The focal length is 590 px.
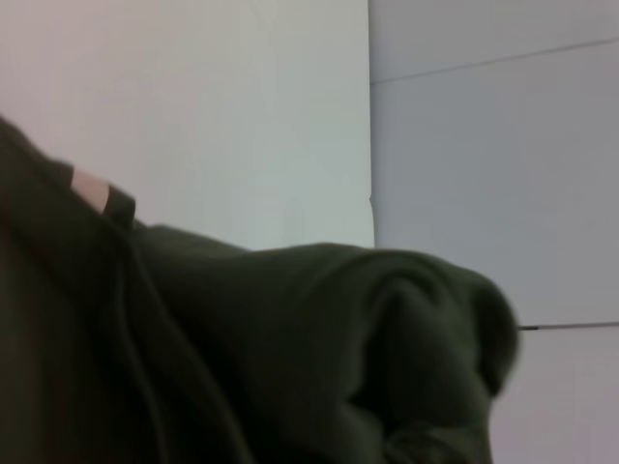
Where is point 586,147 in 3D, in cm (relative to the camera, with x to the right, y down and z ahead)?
(36.5, -11.5, 76.7)

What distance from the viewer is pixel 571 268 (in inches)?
29.04

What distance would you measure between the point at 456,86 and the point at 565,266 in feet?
0.968

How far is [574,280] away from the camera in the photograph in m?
0.733

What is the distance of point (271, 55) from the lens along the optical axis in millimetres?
461

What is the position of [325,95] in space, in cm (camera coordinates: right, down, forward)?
(2.4, -14.9, 62.3)

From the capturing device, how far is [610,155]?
0.755 meters

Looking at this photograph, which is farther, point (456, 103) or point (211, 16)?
point (456, 103)

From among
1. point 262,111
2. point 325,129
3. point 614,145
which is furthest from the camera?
point 614,145

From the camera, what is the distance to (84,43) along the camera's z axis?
244mm

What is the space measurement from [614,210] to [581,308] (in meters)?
0.131

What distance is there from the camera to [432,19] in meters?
0.889

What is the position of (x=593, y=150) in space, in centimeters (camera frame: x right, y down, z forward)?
(37.2, -11.0, 76.4)

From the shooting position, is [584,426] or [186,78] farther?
[584,426]

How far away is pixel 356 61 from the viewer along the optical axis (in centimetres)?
80.7

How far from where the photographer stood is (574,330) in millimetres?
720

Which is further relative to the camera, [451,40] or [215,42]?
[451,40]

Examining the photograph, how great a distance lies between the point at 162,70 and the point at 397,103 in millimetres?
623

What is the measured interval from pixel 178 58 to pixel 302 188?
21.0cm

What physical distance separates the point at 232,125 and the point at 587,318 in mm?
546

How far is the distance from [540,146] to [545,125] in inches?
1.21

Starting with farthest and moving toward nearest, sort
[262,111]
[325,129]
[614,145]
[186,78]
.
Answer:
1. [614,145]
2. [325,129]
3. [262,111]
4. [186,78]

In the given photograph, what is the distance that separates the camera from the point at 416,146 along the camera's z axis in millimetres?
848
